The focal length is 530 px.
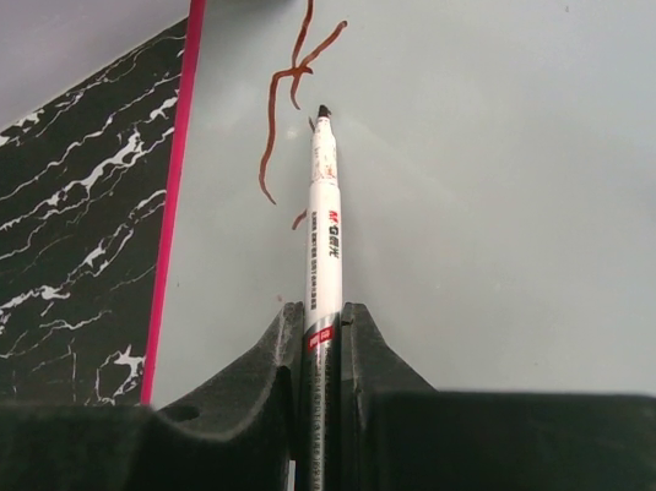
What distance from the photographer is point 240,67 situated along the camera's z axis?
0.19m

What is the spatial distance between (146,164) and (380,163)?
307 millimetres

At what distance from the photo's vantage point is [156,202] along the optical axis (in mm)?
414

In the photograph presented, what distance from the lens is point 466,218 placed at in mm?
168

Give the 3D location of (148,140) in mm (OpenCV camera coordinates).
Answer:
(-147, -87, 446)

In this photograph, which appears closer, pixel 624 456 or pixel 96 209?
pixel 624 456

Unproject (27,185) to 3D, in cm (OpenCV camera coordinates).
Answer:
(-23.7, -4.8, 43.0)

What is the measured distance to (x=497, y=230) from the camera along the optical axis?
0.541 ft

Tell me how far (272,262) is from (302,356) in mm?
103

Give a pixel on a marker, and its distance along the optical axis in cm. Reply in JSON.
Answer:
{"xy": [324, 222], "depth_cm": 14.4}

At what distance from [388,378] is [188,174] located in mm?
151

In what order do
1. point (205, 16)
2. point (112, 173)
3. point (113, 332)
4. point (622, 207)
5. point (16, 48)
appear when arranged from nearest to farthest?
point (622, 207) < point (205, 16) < point (113, 332) < point (112, 173) < point (16, 48)

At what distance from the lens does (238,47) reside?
18.5cm

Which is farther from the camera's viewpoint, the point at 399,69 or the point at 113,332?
the point at 113,332

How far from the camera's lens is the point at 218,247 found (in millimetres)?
220

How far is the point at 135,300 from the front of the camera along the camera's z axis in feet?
1.23

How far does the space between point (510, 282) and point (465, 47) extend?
0.07m

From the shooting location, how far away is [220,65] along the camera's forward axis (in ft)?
0.63

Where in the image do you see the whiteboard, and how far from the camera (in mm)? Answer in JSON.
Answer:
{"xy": [568, 197], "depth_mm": 152}
